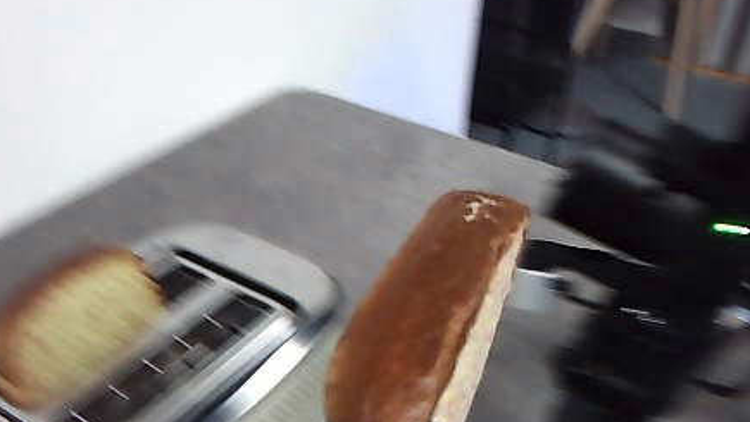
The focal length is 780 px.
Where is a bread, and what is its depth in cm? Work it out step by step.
Pixel: (83, 312)
Endpoints: (38, 280), (101, 374)
Apparent span = √((101 - 38)² + (374 - 280)²) = 113 px
Actual span ≈ 6.2 cm
Depth = focal length · actual span / apparent span = 780 · 6.2 / 113 = 42.8 cm
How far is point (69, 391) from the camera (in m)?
0.424
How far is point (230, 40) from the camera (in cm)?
106.1
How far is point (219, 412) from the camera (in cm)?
41.4
